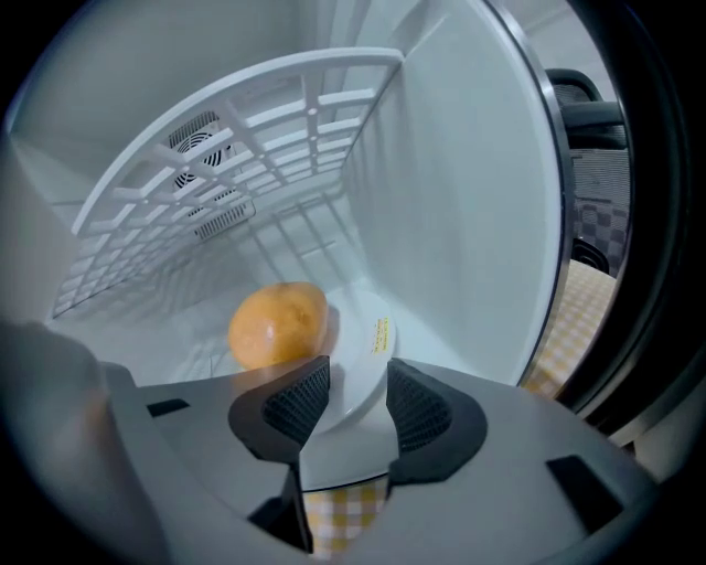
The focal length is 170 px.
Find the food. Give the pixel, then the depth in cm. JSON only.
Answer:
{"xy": [278, 323], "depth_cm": 10.5}

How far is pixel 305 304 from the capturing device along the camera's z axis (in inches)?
4.76

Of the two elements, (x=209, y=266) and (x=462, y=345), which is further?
(x=209, y=266)

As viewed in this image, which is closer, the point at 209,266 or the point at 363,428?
the point at 363,428

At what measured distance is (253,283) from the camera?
21.7cm

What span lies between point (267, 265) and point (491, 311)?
239mm

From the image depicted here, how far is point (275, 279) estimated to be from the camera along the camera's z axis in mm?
222

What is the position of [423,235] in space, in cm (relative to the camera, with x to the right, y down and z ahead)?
(3.8, -2.4, 8.8)

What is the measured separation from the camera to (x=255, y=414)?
4.3 centimetres

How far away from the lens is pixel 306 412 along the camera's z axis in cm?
7.6

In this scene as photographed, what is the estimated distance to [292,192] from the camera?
0.630 ft

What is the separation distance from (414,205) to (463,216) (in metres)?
0.033

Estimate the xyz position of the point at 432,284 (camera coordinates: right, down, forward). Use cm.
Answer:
(4.8, 0.4, 9.7)

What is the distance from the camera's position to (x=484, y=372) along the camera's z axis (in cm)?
6.9

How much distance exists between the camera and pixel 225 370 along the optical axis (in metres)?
0.158

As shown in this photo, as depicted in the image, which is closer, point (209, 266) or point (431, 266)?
point (431, 266)

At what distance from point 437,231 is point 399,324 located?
0.099m

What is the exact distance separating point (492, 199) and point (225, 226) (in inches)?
10.49

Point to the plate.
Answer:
(359,330)
